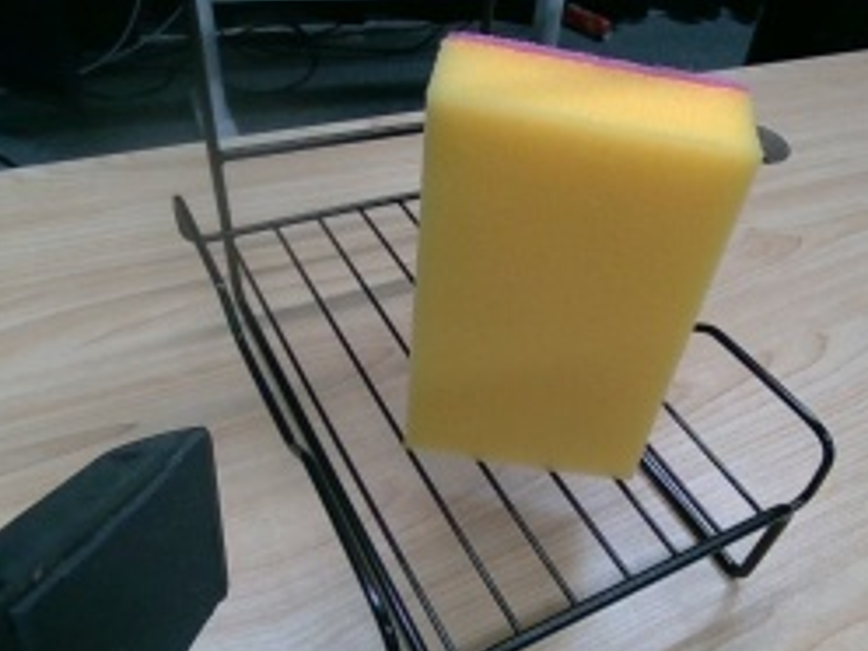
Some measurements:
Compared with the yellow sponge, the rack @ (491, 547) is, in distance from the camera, farther.
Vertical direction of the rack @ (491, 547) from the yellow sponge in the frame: down
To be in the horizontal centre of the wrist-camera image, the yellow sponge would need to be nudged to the left.
